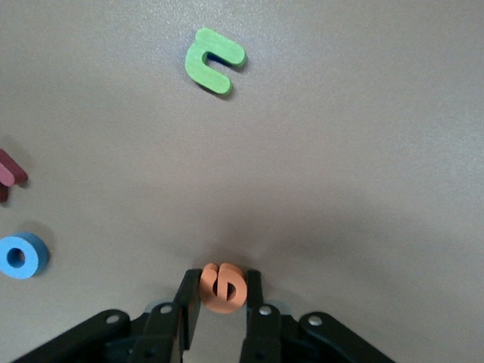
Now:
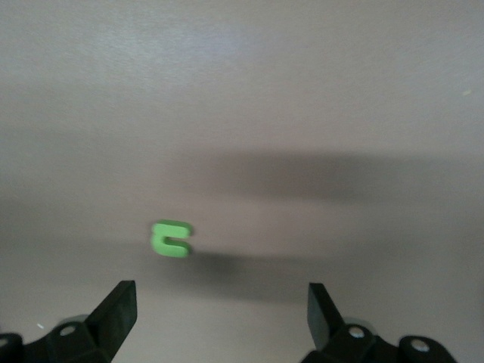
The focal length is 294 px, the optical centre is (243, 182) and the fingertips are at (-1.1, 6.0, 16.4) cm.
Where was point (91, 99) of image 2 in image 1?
out of view
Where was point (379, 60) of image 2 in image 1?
out of view
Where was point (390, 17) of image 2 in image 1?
out of view
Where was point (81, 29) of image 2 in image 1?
out of view
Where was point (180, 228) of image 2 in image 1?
[234, 45]
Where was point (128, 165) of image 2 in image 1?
out of view
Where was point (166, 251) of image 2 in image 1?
[201, 74]
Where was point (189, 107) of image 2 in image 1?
out of view
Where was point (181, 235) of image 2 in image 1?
[232, 58]
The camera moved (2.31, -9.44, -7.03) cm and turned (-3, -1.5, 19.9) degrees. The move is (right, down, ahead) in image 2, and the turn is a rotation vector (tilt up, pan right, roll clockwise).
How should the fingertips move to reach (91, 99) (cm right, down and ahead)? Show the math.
In image 1: out of view, so can't triangulate
Depth ≈ 18.6 cm
Right of the camera ≈ -9.8 cm
Down from the camera ≈ -5.3 cm
From the fingertips = (right, down, depth) - fingertips = (-9.8, -5.3, 18.6) - (-1.1, 6.0, 16.4) = (-8.7, -11.3, 2.2) cm
Between the fingers? no
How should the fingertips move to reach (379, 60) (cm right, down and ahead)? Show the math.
In image 1: out of view, so can't triangulate
Depth ≈ 17.6 cm
Right of the camera = (x - centre x) · depth / focal length = (379 - 243) · 17.6 / 294 = 8.1 cm
Down from the camera = (y - centre y) · depth / focal length = (60 - 182) · 17.6 / 294 = -7.3 cm
From the fingertips = (right, down, depth) - fingertips = (8.1, -7.3, 17.6) - (-1.1, 6.0, 16.4) = (9.2, -13.3, 1.2) cm
Between the fingers? no
